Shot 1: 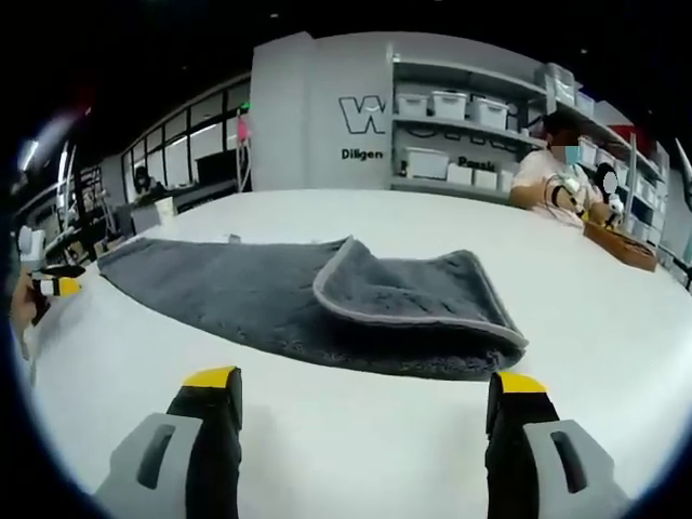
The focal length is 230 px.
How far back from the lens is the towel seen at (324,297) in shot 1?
Roughly 0.16 m
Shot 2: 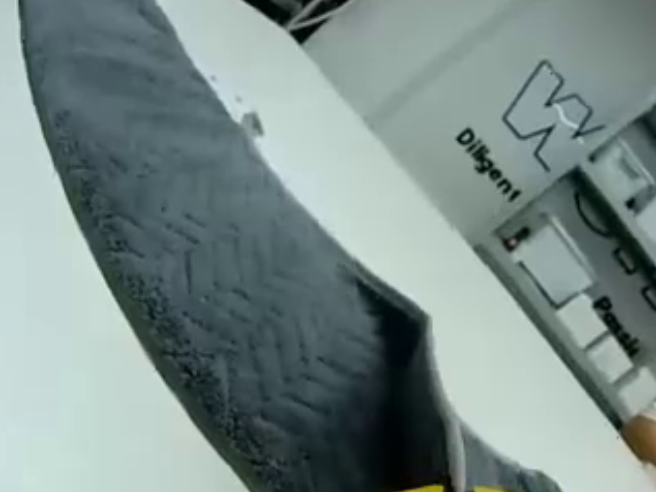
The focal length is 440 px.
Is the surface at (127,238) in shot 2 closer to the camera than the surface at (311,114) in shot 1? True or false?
True
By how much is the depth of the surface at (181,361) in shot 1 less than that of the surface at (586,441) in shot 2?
0.36 m
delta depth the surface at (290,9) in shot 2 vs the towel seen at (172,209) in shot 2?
Roughly 2.29 m
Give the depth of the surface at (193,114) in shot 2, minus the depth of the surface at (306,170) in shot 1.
-2.11 m
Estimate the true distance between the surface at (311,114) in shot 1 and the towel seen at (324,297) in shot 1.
Roughly 2.70 m
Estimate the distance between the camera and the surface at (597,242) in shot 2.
Roughly 2.17 m
